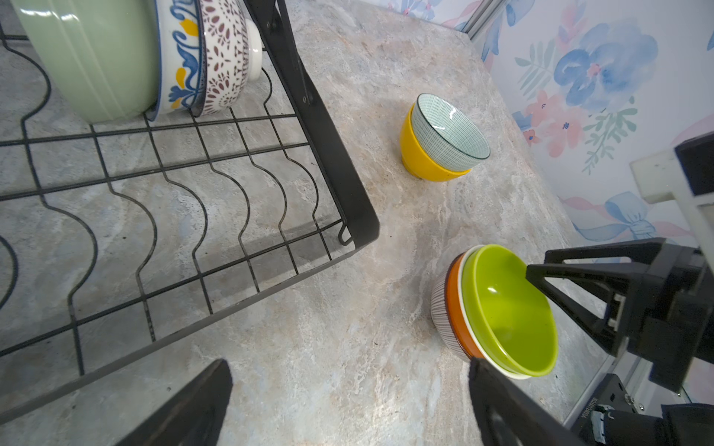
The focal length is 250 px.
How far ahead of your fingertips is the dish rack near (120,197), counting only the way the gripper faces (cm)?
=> 12.3 cm
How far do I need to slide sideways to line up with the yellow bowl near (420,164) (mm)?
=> 85 mm to the right
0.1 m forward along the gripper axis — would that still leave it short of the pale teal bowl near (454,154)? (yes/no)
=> yes
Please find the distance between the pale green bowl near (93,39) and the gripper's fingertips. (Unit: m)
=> 0.212 m
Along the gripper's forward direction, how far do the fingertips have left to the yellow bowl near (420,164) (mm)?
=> 247 mm
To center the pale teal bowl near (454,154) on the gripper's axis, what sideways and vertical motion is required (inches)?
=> 4.4 in to the right; 1.3 in up
